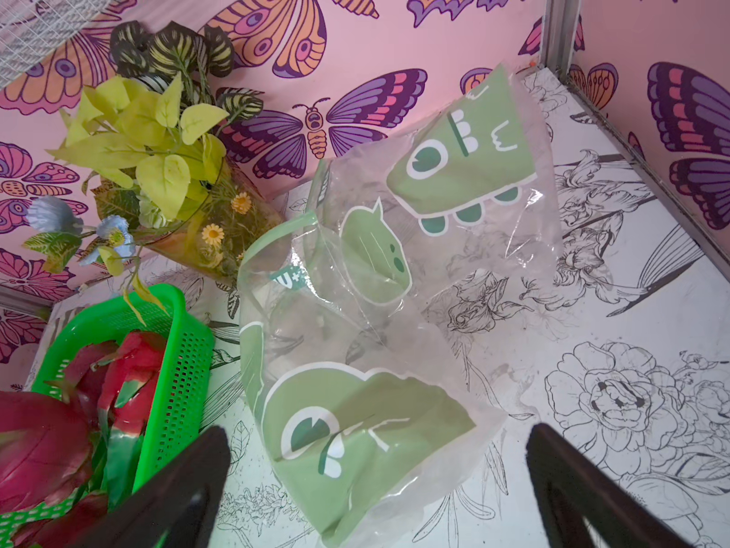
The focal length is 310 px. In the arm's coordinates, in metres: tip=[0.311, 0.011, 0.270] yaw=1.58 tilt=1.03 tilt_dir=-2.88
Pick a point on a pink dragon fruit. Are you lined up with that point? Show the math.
Pink dragon fruit: pixel (17, 440)
Going straight down, the gripper lands at: (476, 453)
Offset right in the image ≈ -0.438 m
Offset up in the image ≈ 0.005 m
Image right, in the arm's axes = (cos(yaw), sin(yaw)) = (cos(1.58), sin(1.58)) = (-0.009, 1.000)
Image up, in the arm's axes = (-sin(yaw), cos(yaw)) = (-1.000, -0.009)
Move = offset right × image right + offset up × image up = -0.438 × (-0.009, 1.000) + 0.005 × (-1.000, -0.009) = (-0.001, -0.438) m
Target = tip + move = (0.311, 0.011) + (-0.001, -0.438) = (0.310, -0.427) m
Distance to move = √((-0.001)² + (-0.438)²) = 0.438 m
Lined up (within 0.02 m)? 0.438 ≥ 0.02, so no
